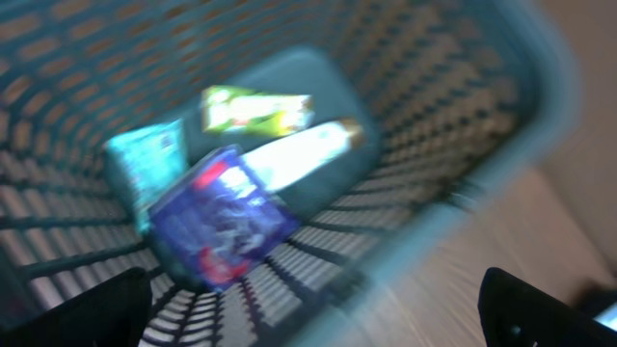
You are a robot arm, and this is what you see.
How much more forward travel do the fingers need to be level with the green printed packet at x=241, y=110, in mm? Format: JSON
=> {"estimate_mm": 328}
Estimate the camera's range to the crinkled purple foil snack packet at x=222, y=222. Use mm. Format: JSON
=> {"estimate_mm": 341}
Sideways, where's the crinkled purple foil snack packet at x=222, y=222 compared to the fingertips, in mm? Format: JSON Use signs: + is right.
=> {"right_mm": -96}
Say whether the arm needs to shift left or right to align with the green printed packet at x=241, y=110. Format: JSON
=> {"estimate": "left"}
